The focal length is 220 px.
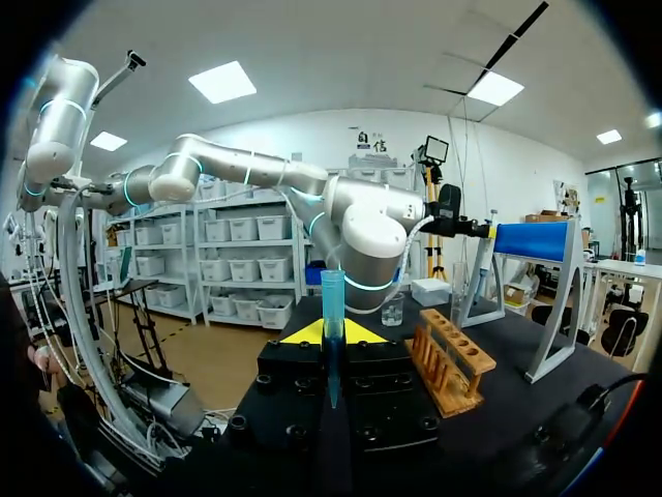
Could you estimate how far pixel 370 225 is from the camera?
327mm

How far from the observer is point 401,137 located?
247.5 centimetres

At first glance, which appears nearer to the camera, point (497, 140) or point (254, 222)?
point (254, 222)

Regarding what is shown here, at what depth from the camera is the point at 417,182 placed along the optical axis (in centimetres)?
199.3

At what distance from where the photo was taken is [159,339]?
5.091 feet

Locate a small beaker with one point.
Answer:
(393, 308)

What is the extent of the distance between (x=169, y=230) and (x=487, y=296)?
4.064 m

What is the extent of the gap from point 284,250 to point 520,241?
234.1 centimetres

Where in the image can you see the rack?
[450,358]

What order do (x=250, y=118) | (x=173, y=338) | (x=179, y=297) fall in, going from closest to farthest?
(x=173, y=338)
(x=179, y=297)
(x=250, y=118)

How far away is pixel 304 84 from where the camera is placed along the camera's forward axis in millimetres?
1931

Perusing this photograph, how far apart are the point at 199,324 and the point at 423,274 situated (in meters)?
2.549

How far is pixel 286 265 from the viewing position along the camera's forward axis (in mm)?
2118

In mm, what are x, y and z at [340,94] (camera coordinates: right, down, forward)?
(65, -1736, 2166)

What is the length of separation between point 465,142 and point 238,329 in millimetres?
3743

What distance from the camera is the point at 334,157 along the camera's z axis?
98.79 inches

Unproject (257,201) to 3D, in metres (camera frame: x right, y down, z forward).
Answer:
(-0.768, -0.394, 2.025)

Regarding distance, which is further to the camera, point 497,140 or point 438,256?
point 497,140

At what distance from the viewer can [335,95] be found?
2.187m
